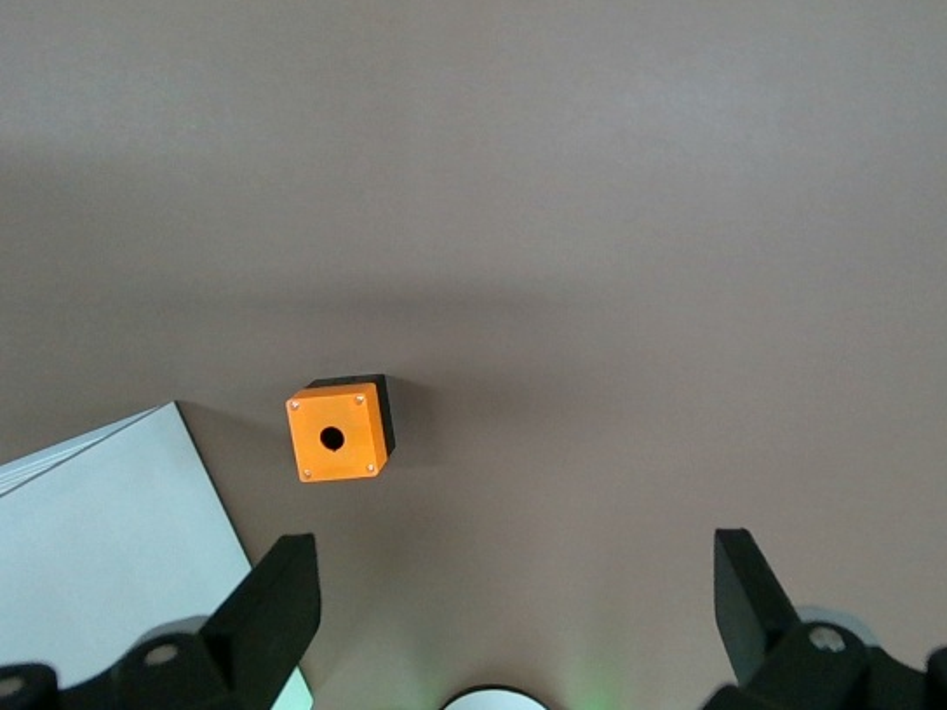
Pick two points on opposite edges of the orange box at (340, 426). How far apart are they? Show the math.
True size ≈ 9.0 cm
Endpoints: (334, 379), (348, 477)
Apparent size = √((348 - 334)² + (477 - 379)²) = 99 px
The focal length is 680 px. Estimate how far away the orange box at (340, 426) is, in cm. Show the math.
Distance = focal length · true size / apparent size = 680 · 9.0 / 99 = 61.8 cm
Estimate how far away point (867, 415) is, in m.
0.645
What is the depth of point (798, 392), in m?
0.643
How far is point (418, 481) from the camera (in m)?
0.669
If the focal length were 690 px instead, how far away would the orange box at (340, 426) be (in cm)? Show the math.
Distance = focal length · true size / apparent size = 690 · 9.0 / 99 = 62.7 cm
